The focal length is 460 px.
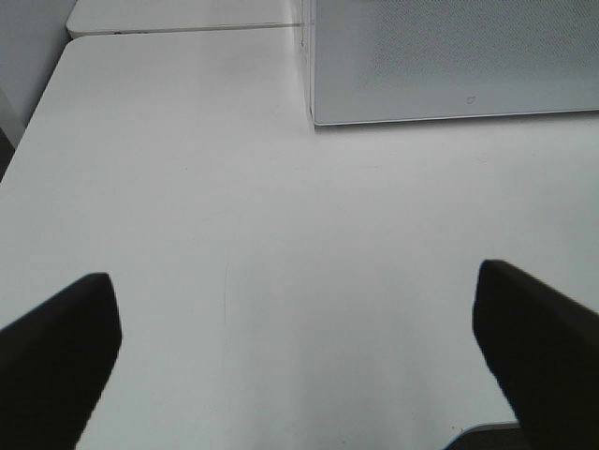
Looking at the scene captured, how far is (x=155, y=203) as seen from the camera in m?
0.482

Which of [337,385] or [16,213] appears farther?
[16,213]

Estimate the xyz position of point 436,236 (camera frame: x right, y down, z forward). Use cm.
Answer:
(13.4, 3.1, 44.7)

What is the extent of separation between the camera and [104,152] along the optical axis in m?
0.533

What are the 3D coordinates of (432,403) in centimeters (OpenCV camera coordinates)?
(10.1, 14.9, 34.9)

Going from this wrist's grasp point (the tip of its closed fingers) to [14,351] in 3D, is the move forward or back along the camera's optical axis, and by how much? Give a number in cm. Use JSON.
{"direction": "back", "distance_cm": 4.0}

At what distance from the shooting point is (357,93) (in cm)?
49.9

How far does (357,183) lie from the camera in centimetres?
49.4

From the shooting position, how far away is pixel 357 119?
0.529m

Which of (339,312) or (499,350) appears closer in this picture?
(499,350)

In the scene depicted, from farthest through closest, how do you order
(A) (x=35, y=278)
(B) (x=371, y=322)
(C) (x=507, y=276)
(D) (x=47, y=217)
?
(D) (x=47, y=217)
(A) (x=35, y=278)
(B) (x=371, y=322)
(C) (x=507, y=276)

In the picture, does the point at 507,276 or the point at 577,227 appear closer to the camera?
the point at 507,276

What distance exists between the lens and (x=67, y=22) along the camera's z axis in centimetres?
71.6

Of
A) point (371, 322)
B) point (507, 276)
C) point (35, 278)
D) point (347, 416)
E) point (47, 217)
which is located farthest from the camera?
point (47, 217)

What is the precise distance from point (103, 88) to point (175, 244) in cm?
28.7

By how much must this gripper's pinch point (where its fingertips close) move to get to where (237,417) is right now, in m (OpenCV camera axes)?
(-0.045, 0.126, 0.225)

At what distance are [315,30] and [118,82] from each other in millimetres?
314

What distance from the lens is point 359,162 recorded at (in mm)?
514

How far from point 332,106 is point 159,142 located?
20.6 cm

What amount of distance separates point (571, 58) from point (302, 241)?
0.338 m

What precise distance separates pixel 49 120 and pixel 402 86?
425mm

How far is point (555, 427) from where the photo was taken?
0.302ft

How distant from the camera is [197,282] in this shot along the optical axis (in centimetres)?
42.0

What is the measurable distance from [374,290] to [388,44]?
0.781 feet

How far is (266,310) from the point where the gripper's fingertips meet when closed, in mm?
288

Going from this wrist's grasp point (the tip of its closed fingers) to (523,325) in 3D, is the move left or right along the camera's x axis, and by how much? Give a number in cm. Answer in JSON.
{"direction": "right", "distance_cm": 4.9}

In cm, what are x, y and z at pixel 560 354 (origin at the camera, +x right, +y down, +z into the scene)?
(5.1, 2.9, 9.0)
